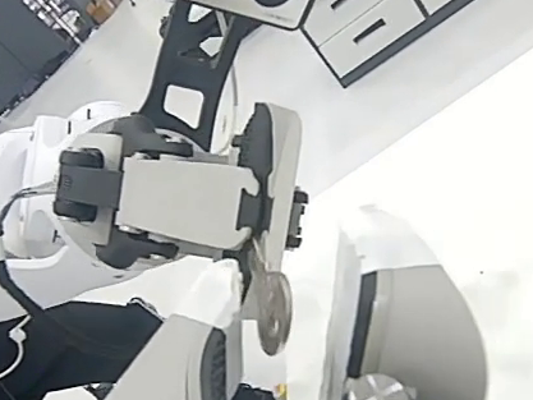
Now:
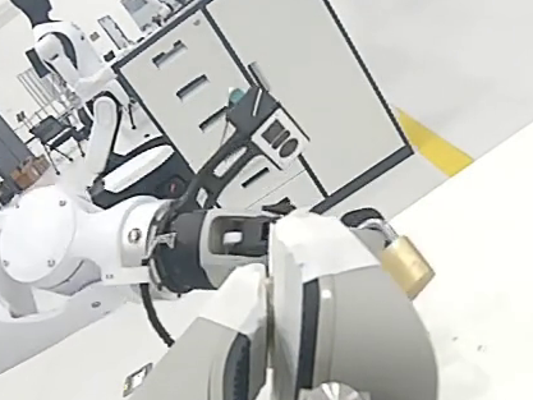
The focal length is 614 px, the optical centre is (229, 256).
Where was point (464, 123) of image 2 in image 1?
out of view
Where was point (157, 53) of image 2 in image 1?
out of view
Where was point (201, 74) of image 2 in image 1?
out of view
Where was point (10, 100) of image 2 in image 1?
out of view
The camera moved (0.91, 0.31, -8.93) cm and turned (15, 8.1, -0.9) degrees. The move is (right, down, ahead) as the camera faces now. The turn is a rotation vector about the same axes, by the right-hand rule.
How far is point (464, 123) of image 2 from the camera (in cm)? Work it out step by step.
In image 1: out of view, so can't triangulate
Depth by eye ≈ 231.5 cm
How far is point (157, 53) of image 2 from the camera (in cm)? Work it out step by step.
In image 1: out of view, so can't triangulate
Depth by eye ≈ 216.7 cm
